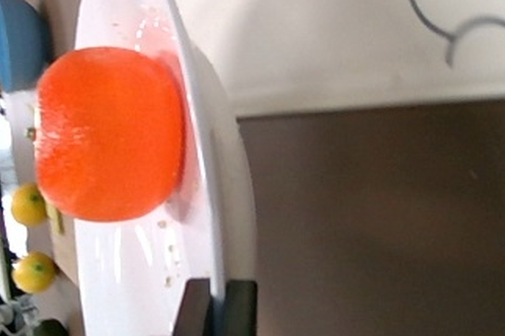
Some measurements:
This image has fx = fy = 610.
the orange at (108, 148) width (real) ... 2 in
